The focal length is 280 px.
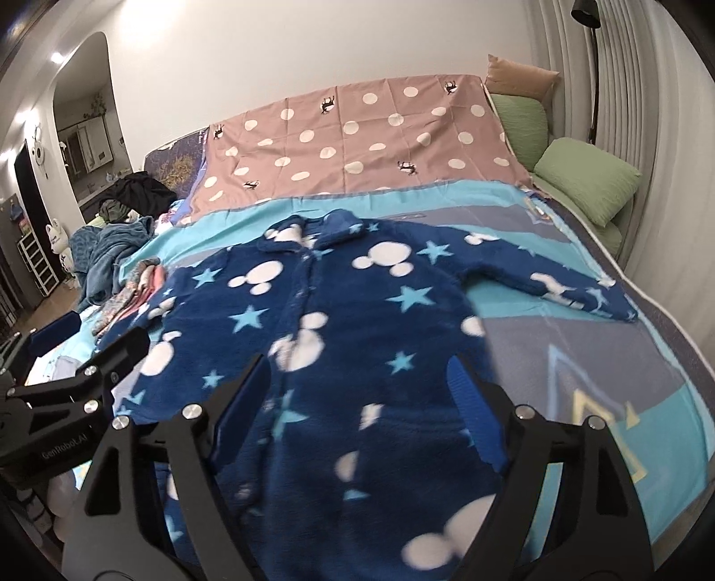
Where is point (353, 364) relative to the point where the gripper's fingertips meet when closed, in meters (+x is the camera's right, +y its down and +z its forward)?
(-0.005, 0.040, 0.120)

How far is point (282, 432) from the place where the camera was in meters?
0.193

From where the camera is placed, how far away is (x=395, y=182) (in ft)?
2.880

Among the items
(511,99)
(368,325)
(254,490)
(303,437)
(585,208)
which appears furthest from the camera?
(511,99)

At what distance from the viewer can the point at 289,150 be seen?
3.492ft

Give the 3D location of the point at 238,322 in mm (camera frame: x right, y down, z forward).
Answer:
(-151, 50, 321)

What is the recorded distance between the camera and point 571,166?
0.776 m

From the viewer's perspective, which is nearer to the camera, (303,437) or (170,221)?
(303,437)

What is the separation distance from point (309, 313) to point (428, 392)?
0.162 metres

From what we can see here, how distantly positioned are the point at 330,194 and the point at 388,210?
20.6 centimetres

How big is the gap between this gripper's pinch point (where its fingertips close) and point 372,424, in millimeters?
102

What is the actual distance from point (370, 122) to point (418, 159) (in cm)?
30.6

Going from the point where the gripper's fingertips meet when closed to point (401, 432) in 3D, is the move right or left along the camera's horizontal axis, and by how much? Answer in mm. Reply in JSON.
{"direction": "right", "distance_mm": 32}

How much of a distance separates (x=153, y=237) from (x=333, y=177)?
0.816 metres

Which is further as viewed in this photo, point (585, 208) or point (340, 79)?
point (340, 79)

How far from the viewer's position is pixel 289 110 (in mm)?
1100

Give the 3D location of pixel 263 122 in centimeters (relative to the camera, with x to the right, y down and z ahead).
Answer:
(-45.8, -77.8, 111.3)

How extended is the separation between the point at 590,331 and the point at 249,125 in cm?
147.3

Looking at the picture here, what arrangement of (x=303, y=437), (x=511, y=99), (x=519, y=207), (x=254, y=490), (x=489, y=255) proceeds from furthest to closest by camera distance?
(x=511, y=99), (x=519, y=207), (x=489, y=255), (x=303, y=437), (x=254, y=490)

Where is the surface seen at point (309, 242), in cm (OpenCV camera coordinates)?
(-8.7, -7.1, 47.8)

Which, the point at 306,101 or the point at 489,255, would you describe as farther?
the point at 306,101

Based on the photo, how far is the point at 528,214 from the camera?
21.94 inches

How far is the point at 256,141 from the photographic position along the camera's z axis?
3.639ft

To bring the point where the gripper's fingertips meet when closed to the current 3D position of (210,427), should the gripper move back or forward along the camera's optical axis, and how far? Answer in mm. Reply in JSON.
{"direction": "back", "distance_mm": 68}

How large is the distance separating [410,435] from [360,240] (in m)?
0.320

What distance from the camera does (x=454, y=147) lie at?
3.173ft

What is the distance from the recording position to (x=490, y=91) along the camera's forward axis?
3.235 ft
